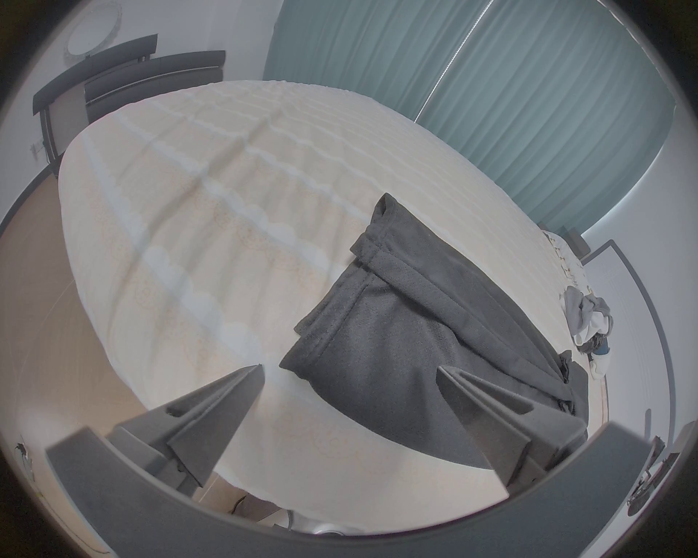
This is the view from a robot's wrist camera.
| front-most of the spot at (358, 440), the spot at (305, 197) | spot at (358, 440) |
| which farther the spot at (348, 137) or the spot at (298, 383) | spot at (348, 137) |
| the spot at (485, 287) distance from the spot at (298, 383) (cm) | 20.3 |
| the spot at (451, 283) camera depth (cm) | 15.4 |
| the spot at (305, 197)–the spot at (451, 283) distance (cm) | 15.4 |
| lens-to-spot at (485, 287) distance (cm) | 18.0 |
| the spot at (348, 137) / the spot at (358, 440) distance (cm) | 40.2 |
